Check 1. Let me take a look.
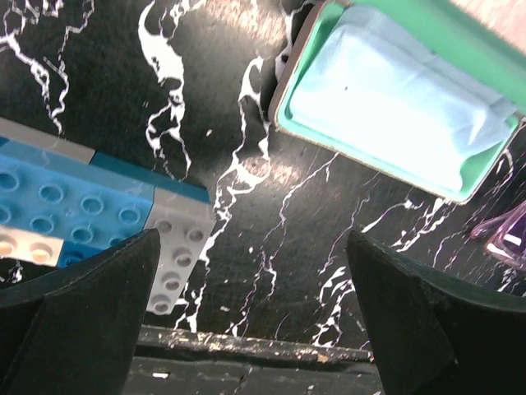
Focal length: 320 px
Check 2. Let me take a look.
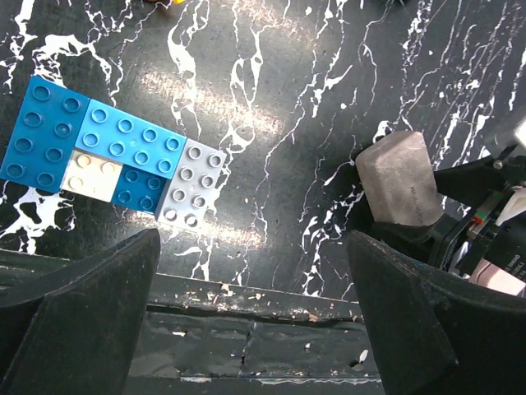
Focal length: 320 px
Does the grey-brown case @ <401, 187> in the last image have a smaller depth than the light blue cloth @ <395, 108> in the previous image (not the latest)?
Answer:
no
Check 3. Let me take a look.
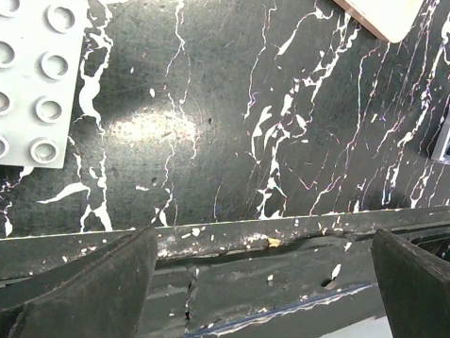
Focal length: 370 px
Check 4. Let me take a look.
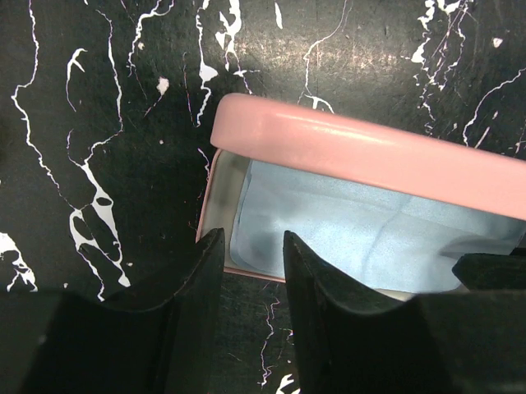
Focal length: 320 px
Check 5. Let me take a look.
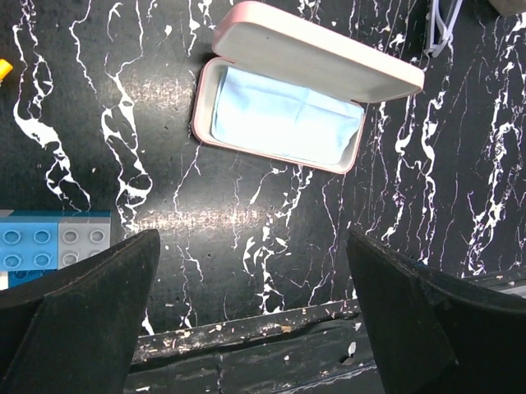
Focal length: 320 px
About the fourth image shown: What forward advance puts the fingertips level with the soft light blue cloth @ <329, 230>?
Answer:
0.5 inches
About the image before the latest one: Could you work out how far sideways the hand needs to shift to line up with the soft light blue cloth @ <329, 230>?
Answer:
1.5 inches right
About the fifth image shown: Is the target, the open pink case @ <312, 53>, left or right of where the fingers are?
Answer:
right
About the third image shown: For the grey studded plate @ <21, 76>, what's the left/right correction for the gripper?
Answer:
3.3 inches left
